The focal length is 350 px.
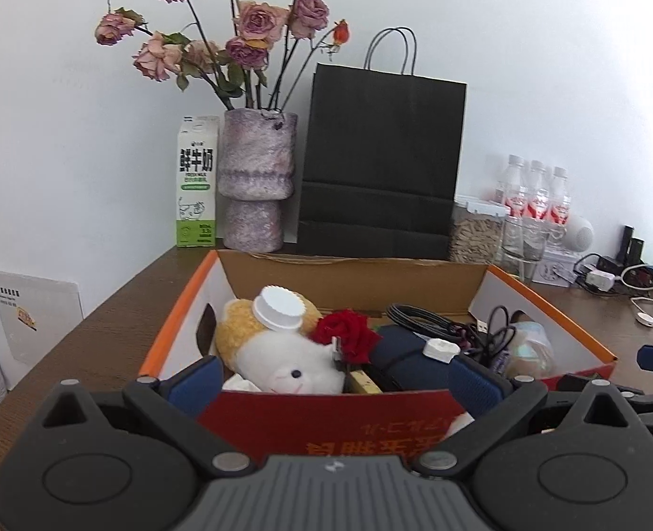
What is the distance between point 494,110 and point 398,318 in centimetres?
53.0

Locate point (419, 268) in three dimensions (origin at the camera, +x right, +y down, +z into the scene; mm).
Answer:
(106, 4, 398)

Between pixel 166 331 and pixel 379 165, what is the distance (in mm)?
443

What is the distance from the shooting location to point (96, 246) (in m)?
0.708

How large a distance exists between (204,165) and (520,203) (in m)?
0.595

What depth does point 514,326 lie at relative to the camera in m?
0.283

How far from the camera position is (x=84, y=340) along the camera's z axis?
11.62 inches

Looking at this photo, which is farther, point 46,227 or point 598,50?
point 46,227

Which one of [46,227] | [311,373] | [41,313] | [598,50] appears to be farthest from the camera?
[41,313]

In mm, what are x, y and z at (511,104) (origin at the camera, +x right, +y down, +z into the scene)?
(377, -332, 602)

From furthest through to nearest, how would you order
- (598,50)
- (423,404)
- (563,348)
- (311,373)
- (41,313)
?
(41,313), (598,50), (563,348), (311,373), (423,404)

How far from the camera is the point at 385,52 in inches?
22.50

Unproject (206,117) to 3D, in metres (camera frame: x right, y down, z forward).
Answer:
(-0.215, -0.263, 0.567)

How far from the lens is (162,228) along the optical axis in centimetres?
69.5

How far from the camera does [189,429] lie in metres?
0.069

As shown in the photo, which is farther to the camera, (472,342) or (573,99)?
(573,99)

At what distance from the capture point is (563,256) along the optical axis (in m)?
0.563

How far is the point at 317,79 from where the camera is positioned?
51.4cm

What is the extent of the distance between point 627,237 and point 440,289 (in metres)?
0.697

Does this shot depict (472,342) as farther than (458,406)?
Yes

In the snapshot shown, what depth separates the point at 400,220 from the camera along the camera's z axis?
0.573 metres

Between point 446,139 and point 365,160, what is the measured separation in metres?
0.138

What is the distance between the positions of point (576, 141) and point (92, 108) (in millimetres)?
1091
